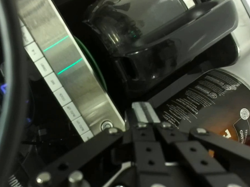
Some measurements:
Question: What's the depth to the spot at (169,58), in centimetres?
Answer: It's 19.5cm away.

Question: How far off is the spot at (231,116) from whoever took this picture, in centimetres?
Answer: Maybe 33.1cm.

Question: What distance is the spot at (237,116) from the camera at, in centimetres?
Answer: Roughly 33.4cm.

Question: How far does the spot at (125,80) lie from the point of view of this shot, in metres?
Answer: Roughly 0.217m.

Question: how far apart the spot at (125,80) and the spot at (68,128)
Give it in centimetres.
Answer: ~7.6cm

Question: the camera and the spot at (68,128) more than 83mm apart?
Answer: yep

